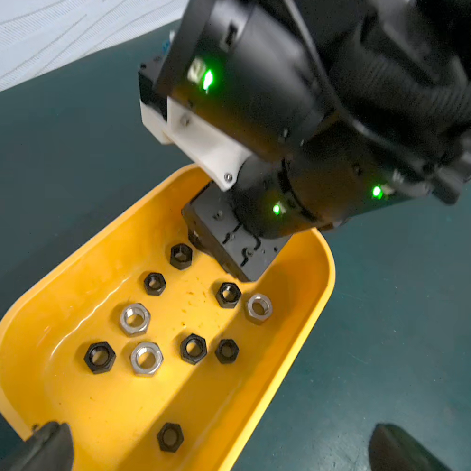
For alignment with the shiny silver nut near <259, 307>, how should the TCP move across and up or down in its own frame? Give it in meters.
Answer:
right by 0.04 and down by 0.08
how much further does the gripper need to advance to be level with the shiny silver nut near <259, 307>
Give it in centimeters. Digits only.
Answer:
19
